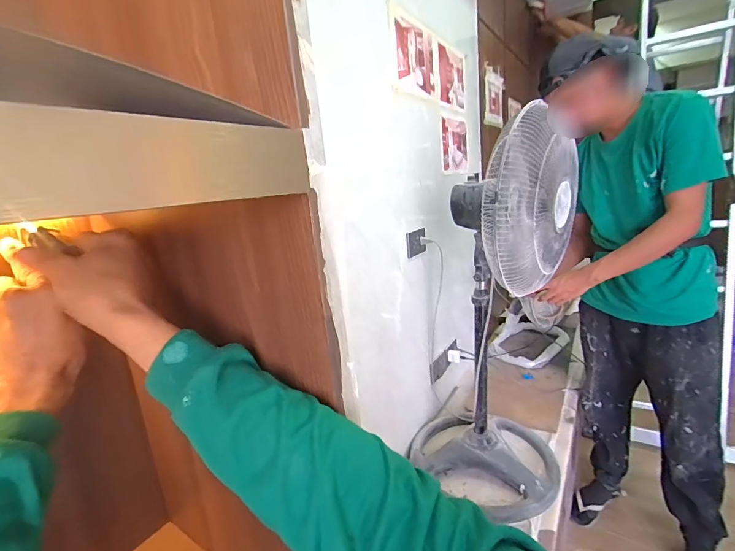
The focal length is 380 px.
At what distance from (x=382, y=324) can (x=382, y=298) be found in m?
0.07

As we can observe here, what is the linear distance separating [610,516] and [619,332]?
2.283ft

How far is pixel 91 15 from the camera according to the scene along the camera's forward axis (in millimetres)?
331

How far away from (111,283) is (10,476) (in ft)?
0.46

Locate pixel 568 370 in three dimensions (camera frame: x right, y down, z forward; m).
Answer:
(0.819, 0.389, 1.546)

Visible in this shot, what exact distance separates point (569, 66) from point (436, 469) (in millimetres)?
1212

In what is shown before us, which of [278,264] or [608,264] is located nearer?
[278,264]

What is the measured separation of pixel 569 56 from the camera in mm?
1093

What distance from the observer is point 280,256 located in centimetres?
28.6

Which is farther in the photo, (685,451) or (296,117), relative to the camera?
(685,451)

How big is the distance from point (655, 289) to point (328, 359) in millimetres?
1218

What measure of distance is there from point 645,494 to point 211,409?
6.024ft

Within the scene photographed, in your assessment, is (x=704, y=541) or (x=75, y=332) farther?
(x=704, y=541)

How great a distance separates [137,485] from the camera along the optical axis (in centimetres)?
48.5

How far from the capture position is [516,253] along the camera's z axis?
0.80 metres

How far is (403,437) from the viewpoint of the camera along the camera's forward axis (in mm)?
1094

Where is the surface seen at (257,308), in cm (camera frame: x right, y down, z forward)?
(-9.0, 2.7, 31.3)

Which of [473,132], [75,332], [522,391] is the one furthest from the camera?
[473,132]

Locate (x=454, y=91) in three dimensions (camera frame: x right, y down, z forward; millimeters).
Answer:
(331, -700, 1445)

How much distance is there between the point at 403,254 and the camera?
3.851 feet

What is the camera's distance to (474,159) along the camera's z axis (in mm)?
1623

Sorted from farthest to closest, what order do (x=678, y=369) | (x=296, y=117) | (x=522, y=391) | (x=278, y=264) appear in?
(x=522, y=391) → (x=678, y=369) → (x=278, y=264) → (x=296, y=117)

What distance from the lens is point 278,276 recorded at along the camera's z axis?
292mm
